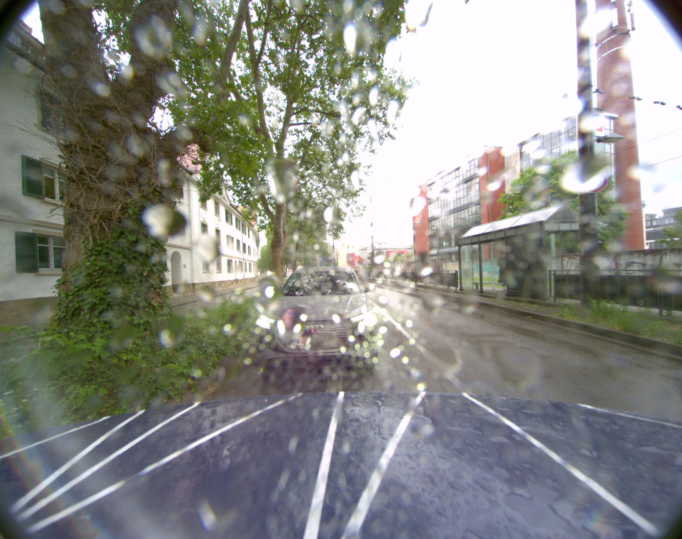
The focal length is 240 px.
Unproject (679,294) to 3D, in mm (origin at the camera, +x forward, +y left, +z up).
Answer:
(4936, -6953, -450)

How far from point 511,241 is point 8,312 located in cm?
1963

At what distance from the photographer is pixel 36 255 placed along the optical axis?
9352mm

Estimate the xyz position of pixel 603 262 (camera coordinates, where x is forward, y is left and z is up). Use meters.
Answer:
(13.50, -14.74, 0.56)

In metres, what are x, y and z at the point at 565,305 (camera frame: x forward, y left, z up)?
(7.47, -6.97, -1.03)

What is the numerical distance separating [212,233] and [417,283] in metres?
20.2

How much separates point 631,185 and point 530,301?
35.9m

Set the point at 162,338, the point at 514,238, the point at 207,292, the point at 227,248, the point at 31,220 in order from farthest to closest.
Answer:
the point at 227,248 > the point at 207,292 > the point at 31,220 > the point at 514,238 > the point at 162,338

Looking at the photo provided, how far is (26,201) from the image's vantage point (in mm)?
9155

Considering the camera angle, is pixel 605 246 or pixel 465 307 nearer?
pixel 465 307

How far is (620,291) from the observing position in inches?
229

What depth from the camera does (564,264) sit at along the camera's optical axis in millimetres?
7705

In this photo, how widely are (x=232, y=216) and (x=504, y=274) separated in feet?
100

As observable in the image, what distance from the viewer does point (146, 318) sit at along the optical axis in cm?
324

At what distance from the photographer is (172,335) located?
3.48 metres

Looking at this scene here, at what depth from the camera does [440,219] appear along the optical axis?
43.1m

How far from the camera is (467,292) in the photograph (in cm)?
1154

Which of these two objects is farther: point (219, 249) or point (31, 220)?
point (219, 249)

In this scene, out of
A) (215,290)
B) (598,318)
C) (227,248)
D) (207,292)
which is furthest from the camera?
(227,248)

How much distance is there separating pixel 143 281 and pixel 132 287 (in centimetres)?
20

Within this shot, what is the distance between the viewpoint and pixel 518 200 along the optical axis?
2609 centimetres

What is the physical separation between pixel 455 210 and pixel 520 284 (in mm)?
34380

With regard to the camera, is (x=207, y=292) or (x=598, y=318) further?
(x=207, y=292)
